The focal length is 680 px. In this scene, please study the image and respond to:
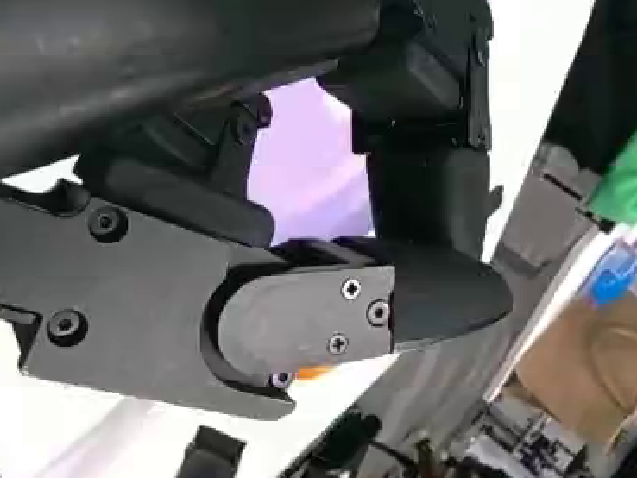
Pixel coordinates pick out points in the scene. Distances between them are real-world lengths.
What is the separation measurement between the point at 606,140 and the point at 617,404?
0.641m

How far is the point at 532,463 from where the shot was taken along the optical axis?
16.334ft

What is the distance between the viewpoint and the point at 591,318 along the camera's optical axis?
4.586 feet

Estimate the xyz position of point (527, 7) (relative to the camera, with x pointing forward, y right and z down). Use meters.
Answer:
(0.479, 0.152, -0.170)

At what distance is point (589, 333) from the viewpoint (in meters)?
1.378

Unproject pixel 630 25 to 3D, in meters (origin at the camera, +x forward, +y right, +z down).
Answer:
(0.779, 0.377, -0.260)

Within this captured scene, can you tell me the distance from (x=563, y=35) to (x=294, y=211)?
1.075 ft

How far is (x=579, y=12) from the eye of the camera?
56.9 cm

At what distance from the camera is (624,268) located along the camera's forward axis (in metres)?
1.322

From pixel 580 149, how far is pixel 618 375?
599mm

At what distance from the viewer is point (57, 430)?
1.165 ft

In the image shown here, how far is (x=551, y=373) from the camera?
135.5cm

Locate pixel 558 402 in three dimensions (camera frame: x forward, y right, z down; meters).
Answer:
(1.328, 0.481, 0.330)

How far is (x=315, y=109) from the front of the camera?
355mm

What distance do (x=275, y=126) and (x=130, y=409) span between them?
0.186 meters

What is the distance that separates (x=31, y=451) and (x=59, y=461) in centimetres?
3.1

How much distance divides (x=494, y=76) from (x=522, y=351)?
92.2 centimetres

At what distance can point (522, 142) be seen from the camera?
0.668 m
